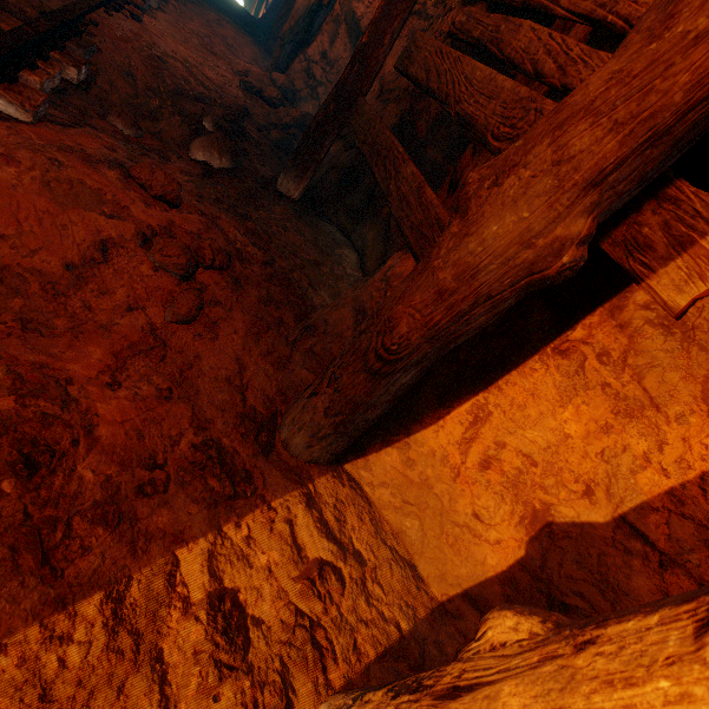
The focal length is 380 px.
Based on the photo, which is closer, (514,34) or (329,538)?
(329,538)

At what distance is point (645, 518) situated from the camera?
49.5 inches

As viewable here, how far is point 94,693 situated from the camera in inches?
35.4

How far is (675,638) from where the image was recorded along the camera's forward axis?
0.58 m

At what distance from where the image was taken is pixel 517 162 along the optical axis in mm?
1074

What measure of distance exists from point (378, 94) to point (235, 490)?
3.88 m

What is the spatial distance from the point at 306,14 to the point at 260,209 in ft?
14.0

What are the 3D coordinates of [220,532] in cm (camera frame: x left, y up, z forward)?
(48, -63, 134)

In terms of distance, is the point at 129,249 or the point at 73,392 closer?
the point at 73,392

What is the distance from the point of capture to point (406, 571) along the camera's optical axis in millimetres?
1623

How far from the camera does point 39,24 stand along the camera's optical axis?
2.21 m

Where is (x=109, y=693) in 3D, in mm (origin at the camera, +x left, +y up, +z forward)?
(599, -826, 924)

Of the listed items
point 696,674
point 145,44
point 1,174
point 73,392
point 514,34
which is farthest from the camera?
point 145,44

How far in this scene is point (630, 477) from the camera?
130 centimetres

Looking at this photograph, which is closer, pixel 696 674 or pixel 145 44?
pixel 696 674

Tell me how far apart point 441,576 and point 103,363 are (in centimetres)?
163

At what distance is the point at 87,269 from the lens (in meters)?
1.60

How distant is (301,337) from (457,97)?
4.83ft

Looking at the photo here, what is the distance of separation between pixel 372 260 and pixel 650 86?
2.41 m

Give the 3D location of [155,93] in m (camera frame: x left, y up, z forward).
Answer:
(1.65, 2.16, 3.05)

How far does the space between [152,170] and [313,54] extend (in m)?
4.93

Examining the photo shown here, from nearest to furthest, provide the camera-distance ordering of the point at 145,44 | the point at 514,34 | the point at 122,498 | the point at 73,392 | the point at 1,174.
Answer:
the point at 122,498 → the point at 73,392 → the point at 1,174 → the point at 514,34 → the point at 145,44

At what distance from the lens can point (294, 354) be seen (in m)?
2.02
